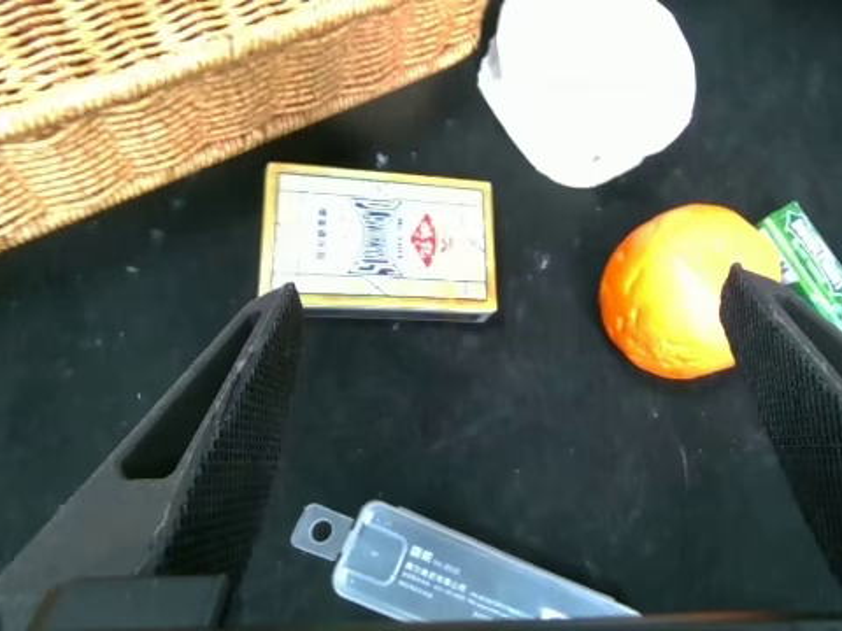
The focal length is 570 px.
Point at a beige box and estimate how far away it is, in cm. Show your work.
Position in the image: (379, 241)
Endpoints: (262, 237), (493, 252)
Apparent span = sqrt((493 - 262)**2 + (252 - 237)**2) = 231 px
Actual span ~ 9.5 cm
Distance = focal length * actual span / apparent span = 570 * 9.5 / 231 = 23.4 cm
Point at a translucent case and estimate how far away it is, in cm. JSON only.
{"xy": [462, 570], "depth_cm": 21.3}
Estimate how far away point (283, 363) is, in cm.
10.3
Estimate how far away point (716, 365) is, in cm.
22.5
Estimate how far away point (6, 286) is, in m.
0.214
